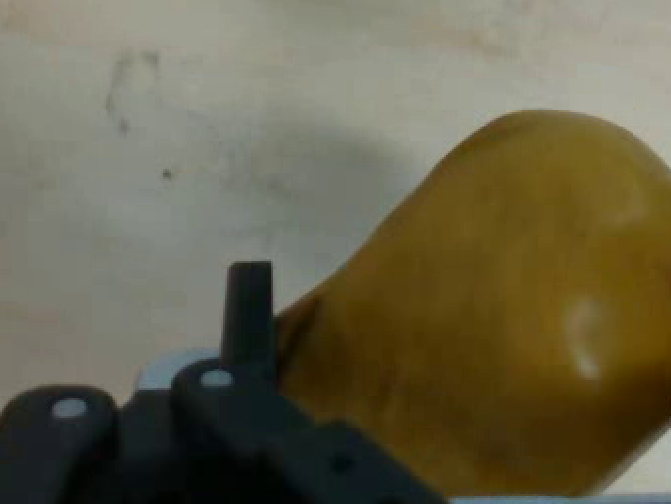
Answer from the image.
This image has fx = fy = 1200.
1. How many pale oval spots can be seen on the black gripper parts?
There are two pale oval spots.
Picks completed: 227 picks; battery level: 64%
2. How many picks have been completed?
227 picks have been completed.
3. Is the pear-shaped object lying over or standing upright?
It is lying over on its side.
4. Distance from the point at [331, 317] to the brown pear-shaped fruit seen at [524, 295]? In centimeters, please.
Around 3.4 cm
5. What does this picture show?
A glossy yellow-brown, pear-shaped object lies on a pale, marked surface beside a black gripper.
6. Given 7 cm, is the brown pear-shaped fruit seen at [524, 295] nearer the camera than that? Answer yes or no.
No
